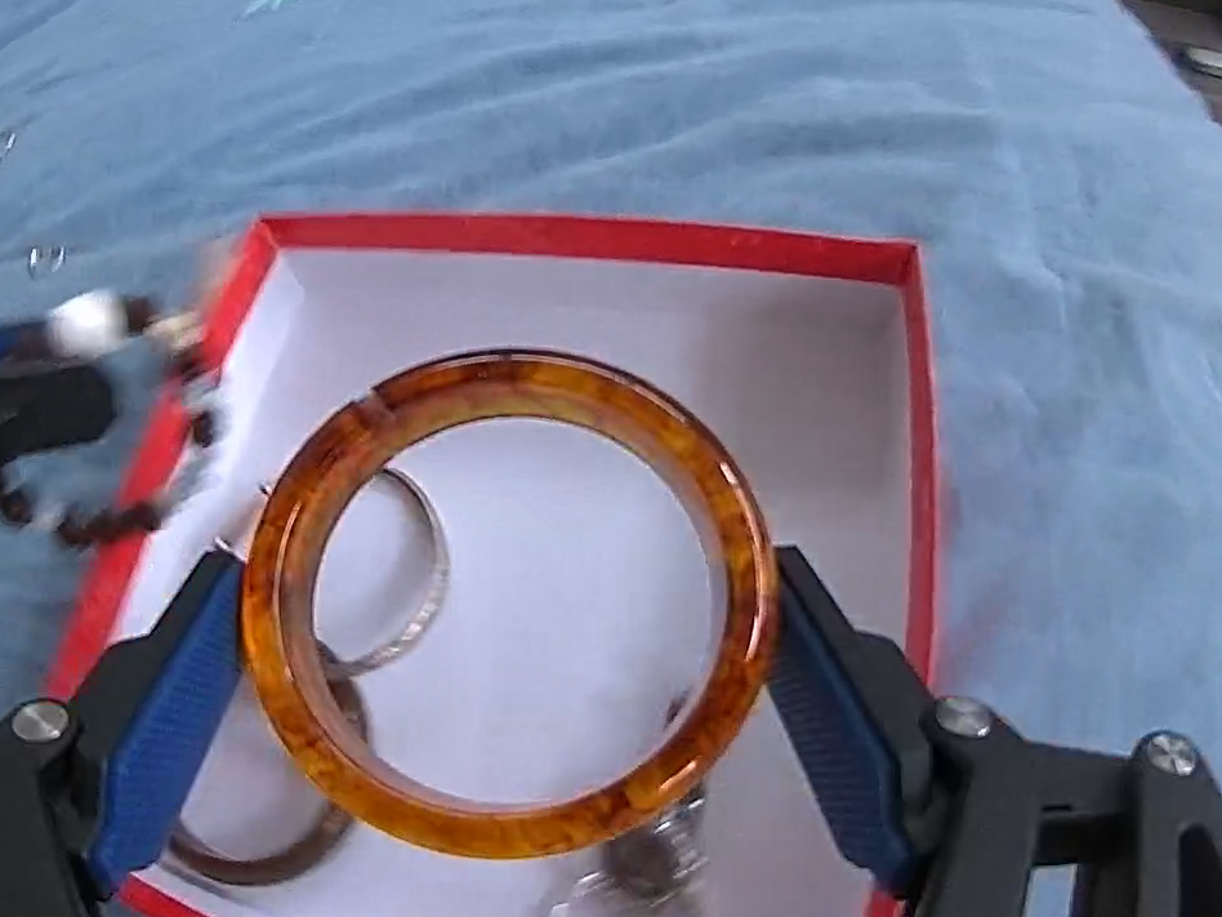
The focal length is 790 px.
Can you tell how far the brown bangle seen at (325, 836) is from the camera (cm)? Roughly 16.8 cm
